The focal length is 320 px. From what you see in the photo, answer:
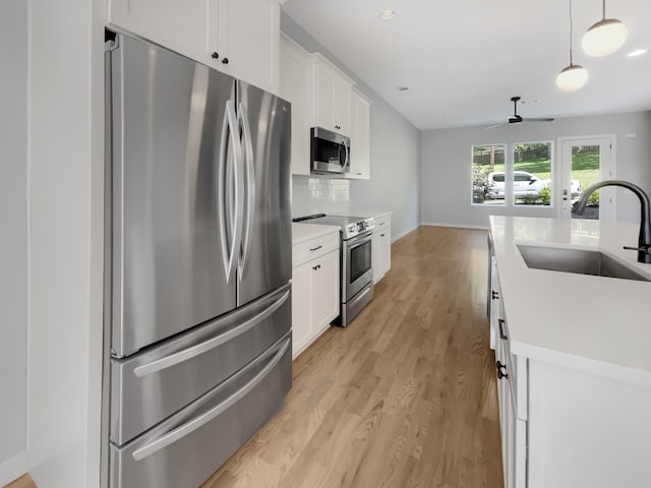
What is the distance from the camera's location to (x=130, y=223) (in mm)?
1005

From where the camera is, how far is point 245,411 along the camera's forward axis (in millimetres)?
1482

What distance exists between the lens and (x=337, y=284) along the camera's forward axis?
2.77 metres

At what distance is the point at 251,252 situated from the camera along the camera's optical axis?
1460 mm

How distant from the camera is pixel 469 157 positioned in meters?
9.18

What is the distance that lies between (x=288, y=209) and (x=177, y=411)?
1034 millimetres

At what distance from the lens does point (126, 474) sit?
1051 mm

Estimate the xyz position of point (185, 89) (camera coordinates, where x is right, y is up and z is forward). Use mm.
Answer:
(-492, 542, 1127)

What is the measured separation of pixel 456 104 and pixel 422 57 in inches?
113

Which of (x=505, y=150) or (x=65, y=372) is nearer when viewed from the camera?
(x=65, y=372)

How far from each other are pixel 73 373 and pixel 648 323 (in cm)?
164

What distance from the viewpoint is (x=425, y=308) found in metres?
3.32

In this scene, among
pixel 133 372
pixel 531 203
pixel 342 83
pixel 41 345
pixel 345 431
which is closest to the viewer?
pixel 133 372

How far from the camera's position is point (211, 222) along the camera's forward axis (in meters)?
1.25

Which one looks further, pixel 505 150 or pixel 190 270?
pixel 505 150

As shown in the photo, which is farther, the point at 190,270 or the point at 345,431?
the point at 345,431

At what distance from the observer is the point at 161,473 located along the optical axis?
44.9 inches

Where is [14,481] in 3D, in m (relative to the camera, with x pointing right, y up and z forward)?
(-1.31, -1.00, 1.35)

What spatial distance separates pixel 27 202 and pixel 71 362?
0.72m

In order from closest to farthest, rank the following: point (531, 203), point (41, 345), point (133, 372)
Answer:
point (133, 372) < point (41, 345) < point (531, 203)

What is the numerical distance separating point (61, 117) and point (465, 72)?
524 cm

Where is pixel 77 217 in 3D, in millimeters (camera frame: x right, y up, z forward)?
(-787, 86, 1018)

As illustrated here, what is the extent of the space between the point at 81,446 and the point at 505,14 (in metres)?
4.47
